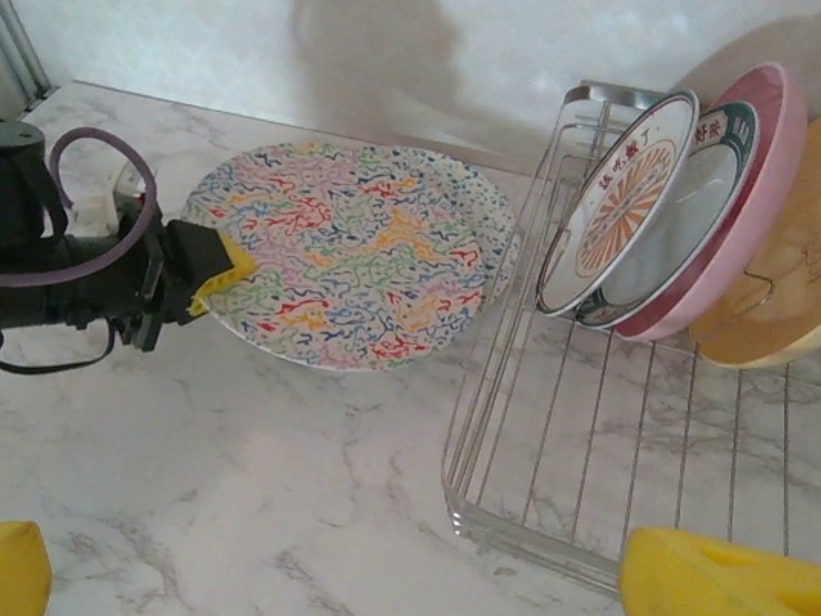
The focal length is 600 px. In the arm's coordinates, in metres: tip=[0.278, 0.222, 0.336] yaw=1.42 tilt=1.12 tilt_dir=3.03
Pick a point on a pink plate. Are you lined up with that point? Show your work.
Pink plate: at (757, 181)
Where the gripper would land if lowered straight down: below the image
Gap right in the image ≈ 0.218 m
Gap up in the image ≈ 0.235 m
Image right, in the arm's axes = (cos(yaw), sin(yaw)) = (cos(1.42), sin(1.42)) = (0.150, 0.989)
Image up, in the arm's axes = (-sin(yaw), cos(yaw)) = (-0.989, 0.150)
Move = gap right × image right + gap up × image up = 0.218 × (0.150, 0.989) + 0.235 × (-0.989, 0.150) = (-0.200, 0.251) m
Target = tip + move = (0.278, 0.222) + (-0.200, 0.251) = (0.078, 0.473) m
Length of the move = √((-0.200)² + 0.251²) = 0.321 m
Lined up (within 0.02 m)? 0.321 ≥ 0.02, so no
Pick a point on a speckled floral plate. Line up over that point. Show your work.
Speckled floral plate: at (354, 258)
Where the gripper would land if lowered straight down: below the image
Gap right in the image ≈ -0.005 m
Gap up in the image ≈ 0.334 m
Image right, in the arm's axes = (cos(yaw), sin(yaw)) = (cos(1.42), sin(1.42)) = (0.150, 0.989)
Image up, in the arm's axes = (-sin(yaw), cos(yaw)) = (-0.989, 0.150)
Move = gap right × image right + gap up × image up = -0.005 × (0.150, 0.989) + 0.334 × (-0.989, 0.150) = (-0.331, 0.045) m
Target = tip + move = (0.278, 0.222) + (-0.331, 0.045) = (-0.053, 0.267) m
Length of the move = √((-0.331)² + 0.045²) = 0.334 m
Already lined up (within 0.02 m)? 0.334 ≥ 0.02, so no
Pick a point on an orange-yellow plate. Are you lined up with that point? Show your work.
Orange-yellow plate: at (775, 319)
Where the gripper would land if lowered straight down: below the image
Gap right in the image ≈ 0.264 m
Gap up in the image ≈ 0.216 m
Image right, in the arm's axes = (cos(yaw), sin(yaw)) = (cos(1.42), sin(1.42)) = (0.150, 0.989)
Image up, in the arm's axes = (-sin(yaw), cos(yaw)) = (-0.989, 0.150)
Move = gap right × image right + gap up × image up = 0.264 × (0.150, 0.989) + 0.216 × (-0.989, 0.150) = (-0.174, 0.293) m
Target = tip + move = (0.278, 0.222) + (-0.174, 0.293) = (0.104, 0.515) m
Length of the move = √((-0.174)² + 0.293²) = 0.341 m
Lined up (within 0.02 m)? 0.341 ≥ 0.02, so no
